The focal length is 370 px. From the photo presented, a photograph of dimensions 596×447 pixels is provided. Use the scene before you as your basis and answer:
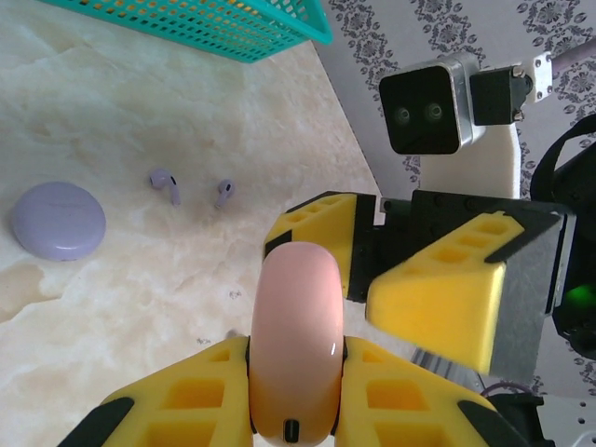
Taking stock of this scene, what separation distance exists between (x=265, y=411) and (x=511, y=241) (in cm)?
9.3

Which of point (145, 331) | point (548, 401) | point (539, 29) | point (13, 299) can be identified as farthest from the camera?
point (539, 29)

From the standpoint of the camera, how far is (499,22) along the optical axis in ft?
1.967

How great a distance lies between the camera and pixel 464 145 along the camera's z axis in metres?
0.162

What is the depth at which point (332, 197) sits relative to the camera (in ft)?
0.655

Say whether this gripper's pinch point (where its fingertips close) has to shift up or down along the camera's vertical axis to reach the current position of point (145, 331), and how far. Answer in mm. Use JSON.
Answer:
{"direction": "down", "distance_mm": 38}

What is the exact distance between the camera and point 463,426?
60 millimetres

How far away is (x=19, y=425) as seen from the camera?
18.2 centimetres

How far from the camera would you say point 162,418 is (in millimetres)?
61

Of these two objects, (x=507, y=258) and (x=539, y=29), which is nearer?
(x=507, y=258)

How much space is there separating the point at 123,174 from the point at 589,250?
1.027 ft

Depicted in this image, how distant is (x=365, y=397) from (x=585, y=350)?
9.39 inches

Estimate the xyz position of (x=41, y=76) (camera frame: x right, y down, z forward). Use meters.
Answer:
(-0.176, -0.106, 0.255)

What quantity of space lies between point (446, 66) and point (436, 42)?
0.602 meters

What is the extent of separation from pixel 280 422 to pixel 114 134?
10.83 inches

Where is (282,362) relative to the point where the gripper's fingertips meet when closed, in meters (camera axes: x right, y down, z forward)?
(-0.003, -0.007, -0.022)

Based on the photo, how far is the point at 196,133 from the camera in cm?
35.6

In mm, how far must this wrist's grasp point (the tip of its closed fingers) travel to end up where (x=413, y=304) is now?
41

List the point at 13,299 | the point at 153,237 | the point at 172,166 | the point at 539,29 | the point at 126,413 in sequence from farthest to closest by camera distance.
the point at 539,29 → the point at 172,166 → the point at 153,237 → the point at 13,299 → the point at 126,413

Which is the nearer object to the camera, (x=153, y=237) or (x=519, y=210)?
(x=519, y=210)

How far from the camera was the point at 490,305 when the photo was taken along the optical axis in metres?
0.105

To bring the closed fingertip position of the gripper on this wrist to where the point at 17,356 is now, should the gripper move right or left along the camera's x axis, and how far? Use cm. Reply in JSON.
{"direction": "left", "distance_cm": 14.6}

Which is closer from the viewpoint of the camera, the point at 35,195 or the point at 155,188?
the point at 35,195

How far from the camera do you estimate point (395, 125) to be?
18.2cm

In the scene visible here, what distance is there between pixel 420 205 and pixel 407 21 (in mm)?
627

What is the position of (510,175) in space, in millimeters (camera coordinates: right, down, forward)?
(99, -23, 164)

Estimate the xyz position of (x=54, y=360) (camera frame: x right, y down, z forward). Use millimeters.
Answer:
(-133, 75, 203)
